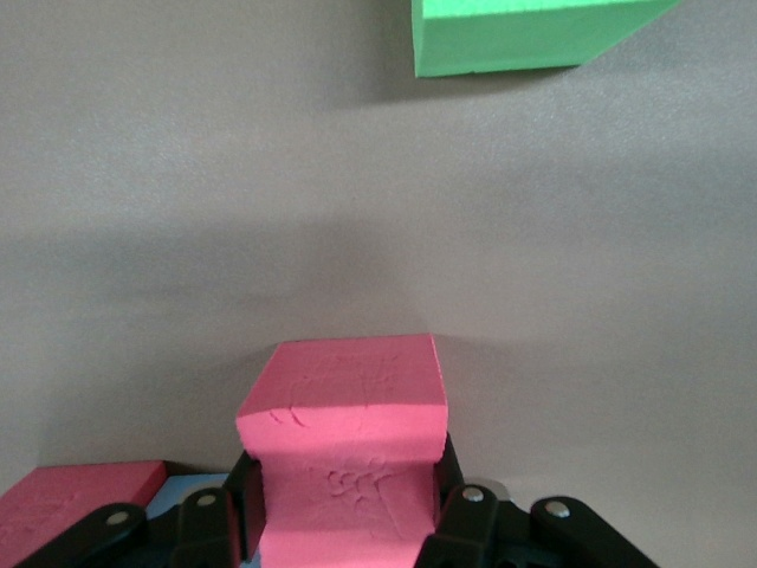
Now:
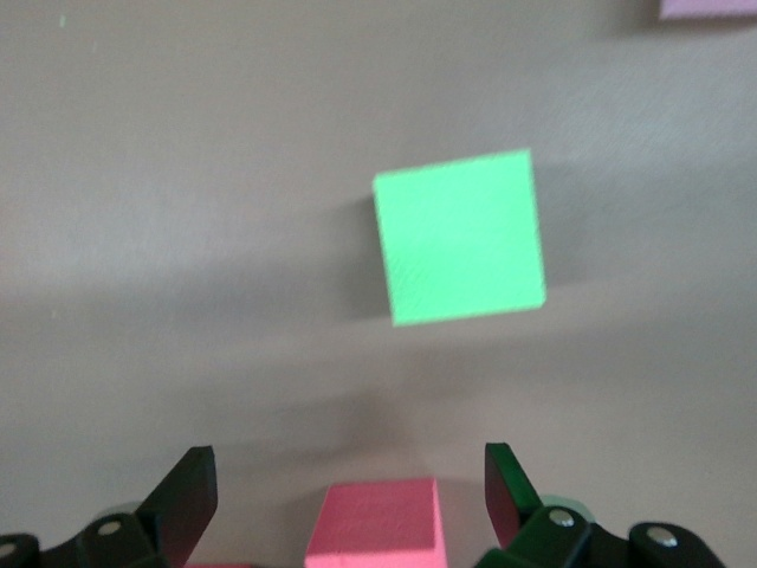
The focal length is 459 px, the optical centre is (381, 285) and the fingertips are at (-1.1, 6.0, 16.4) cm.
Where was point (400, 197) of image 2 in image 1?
out of view
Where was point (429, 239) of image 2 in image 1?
out of view
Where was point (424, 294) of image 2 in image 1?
out of view
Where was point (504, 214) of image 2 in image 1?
out of view
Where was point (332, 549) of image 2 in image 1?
[280, 405]
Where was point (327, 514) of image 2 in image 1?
[274, 370]
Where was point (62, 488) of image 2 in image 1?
out of view
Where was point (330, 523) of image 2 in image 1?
[278, 379]
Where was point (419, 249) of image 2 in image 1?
out of view
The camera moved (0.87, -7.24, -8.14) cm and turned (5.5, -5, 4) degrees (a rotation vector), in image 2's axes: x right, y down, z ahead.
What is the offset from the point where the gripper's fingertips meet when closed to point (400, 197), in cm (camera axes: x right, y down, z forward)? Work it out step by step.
In image 1: out of view, so can't triangulate
Depth by eye ≈ 18.0 cm
Right of the camera = (x − centre x) × depth ÷ focal length = (400 − 381) × 18.0 ÷ 459 = 0.7 cm
Down from the camera = (y − centre y) × depth ÷ focal length = (197 − 285) × 18.0 ÷ 459 = -3.5 cm
Offset = (right, down, depth) − fingertips = (0.7, -3.5, 18.0) − (-1.1, 6.0, 16.4) = (1.8, -9.5, 1.6) cm
Would the fingertips close on that exact spot? no
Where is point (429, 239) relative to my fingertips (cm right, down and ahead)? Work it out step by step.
In image 1: out of view, so can't triangulate
Depth by eye ≈ 18.2 cm
Right of the camera = (x − centre x) × depth ÷ focal length = (429 − 381) × 18.2 ÷ 459 = 1.9 cm
Down from the camera = (y − centre y) × depth ÷ focal length = (239 − 285) × 18.2 ÷ 459 = -1.8 cm
Offset = (right, down, depth) − fingertips = (1.9, -1.8, 18.2) − (-1.1, 6.0, 16.4) = (3.0, -7.8, 1.8) cm
Would the fingertips close on that exact spot? no
